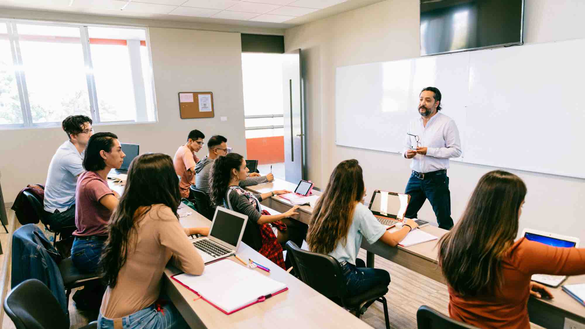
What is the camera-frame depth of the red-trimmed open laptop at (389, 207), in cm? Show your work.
Edge pixels: (397, 192), (387, 229)
Real size across the line of sight ~ 25.0 cm
Apparent size = sqrt((397 - 387)**2 + (229 - 192)**2) = 38 px
Focal length ~ 360 px
Depth = focal length * real size / apparent size = 360 * 25.0 / 38 = 236.8 cm
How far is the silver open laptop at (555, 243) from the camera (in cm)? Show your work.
Edge pixels: (550, 233), (550, 287)
Real size across the line of sight ~ 23.1 cm
Apparent size = 287 - 233 = 54 px
Depth = focal length * real size / apparent size = 360 * 23.1 / 54 = 154.0 cm
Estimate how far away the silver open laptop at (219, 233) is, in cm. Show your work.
Edge pixels: (242, 214), (204, 263)
Real size across the line of sight ~ 33.9 cm
Apparent size = sqrt((242 - 204)**2 + (263 - 214)**2) = 62 px
Depth = focal length * real size / apparent size = 360 * 33.9 / 62 = 196.8 cm
